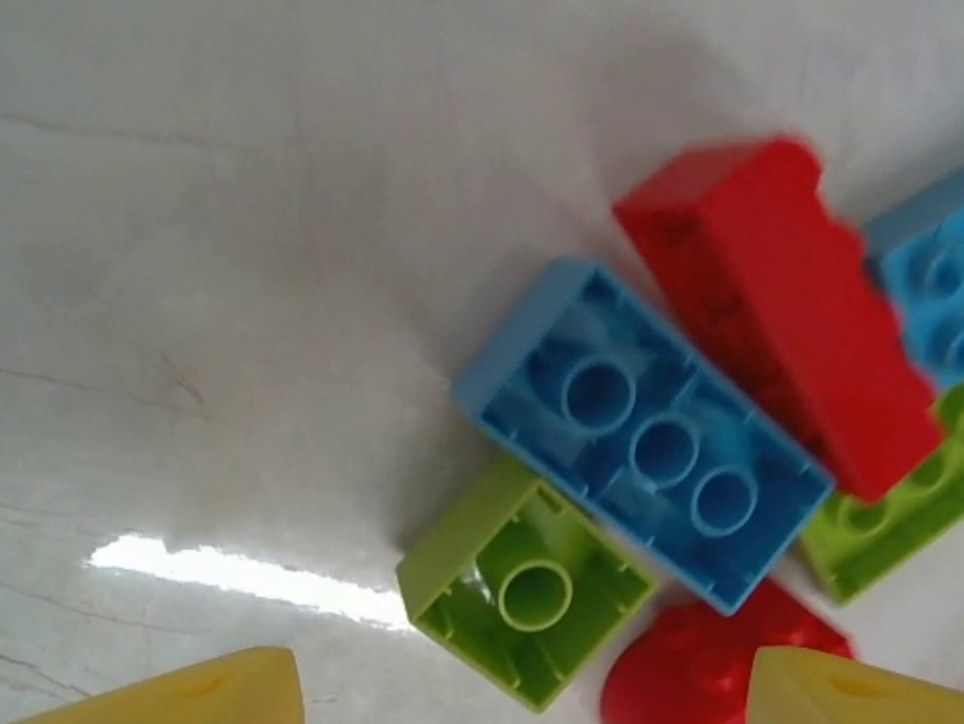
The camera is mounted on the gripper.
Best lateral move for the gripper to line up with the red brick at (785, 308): right.
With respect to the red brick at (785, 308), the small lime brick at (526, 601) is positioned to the left in the frame.
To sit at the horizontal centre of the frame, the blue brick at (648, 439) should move left.
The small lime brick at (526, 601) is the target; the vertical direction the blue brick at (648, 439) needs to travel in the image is down.
